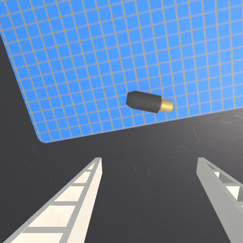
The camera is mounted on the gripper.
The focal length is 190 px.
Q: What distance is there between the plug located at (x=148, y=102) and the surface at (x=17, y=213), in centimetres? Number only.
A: 22.5
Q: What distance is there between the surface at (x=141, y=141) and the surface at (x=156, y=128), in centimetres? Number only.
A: 2.3
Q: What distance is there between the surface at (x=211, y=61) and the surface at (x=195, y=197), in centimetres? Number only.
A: 15.9
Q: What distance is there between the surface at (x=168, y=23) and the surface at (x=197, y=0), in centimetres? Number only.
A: 3.2
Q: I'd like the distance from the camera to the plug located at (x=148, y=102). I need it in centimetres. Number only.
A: 17.9
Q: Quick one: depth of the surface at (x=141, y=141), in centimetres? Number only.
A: 21.0
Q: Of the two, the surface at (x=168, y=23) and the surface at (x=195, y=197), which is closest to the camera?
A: surface at (x=168, y=23)
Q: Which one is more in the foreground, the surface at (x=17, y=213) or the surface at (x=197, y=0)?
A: surface at (x=197, y=0)
